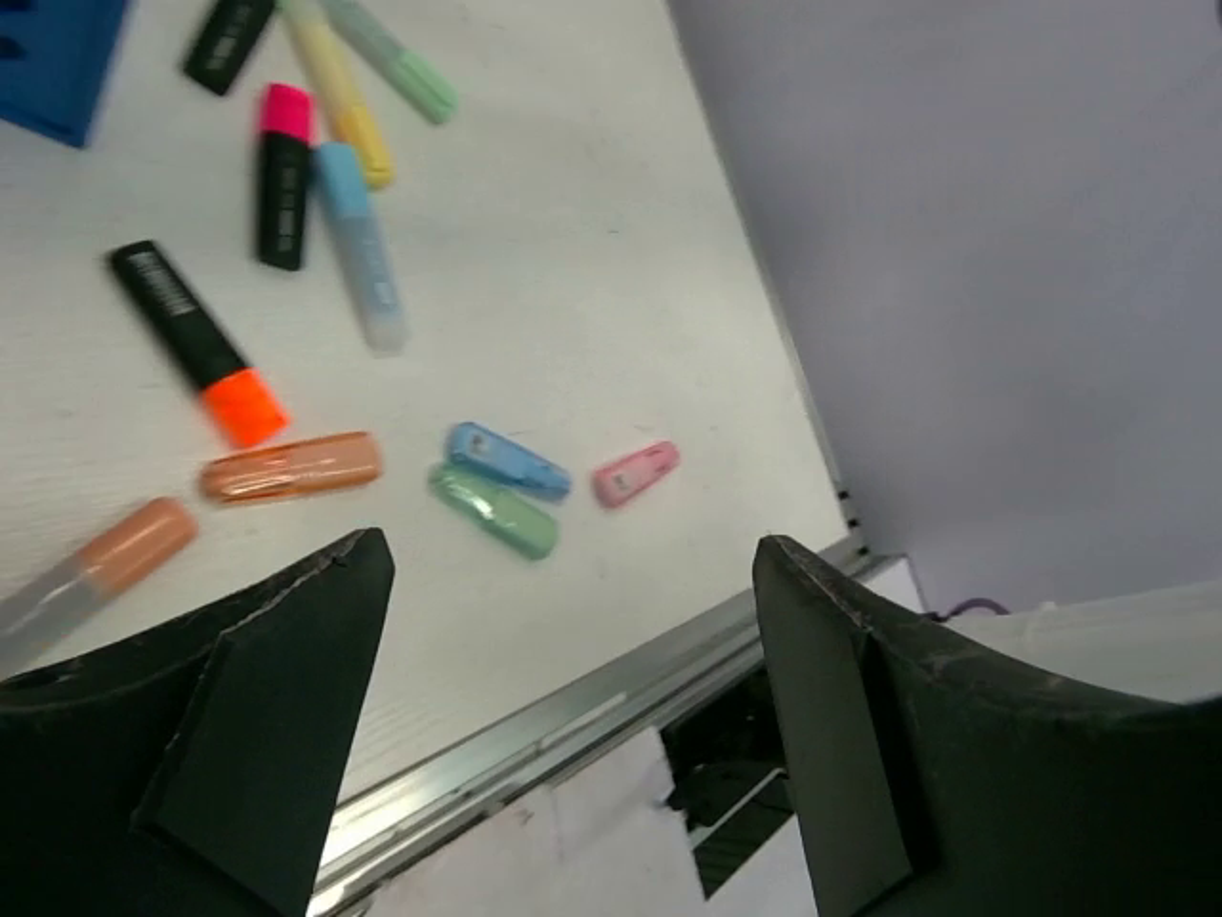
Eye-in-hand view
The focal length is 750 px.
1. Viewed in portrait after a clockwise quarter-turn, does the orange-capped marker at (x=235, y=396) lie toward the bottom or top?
top
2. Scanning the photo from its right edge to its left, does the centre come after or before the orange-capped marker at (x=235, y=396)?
before
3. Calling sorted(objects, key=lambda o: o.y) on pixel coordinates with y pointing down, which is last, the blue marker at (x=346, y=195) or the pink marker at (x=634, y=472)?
the pink marker
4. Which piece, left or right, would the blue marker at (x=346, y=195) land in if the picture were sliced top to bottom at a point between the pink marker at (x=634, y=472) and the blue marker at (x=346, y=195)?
left
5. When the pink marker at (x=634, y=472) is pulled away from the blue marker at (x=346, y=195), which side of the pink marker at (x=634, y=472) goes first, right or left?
right
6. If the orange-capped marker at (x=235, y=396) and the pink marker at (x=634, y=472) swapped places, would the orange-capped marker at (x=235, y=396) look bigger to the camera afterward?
no
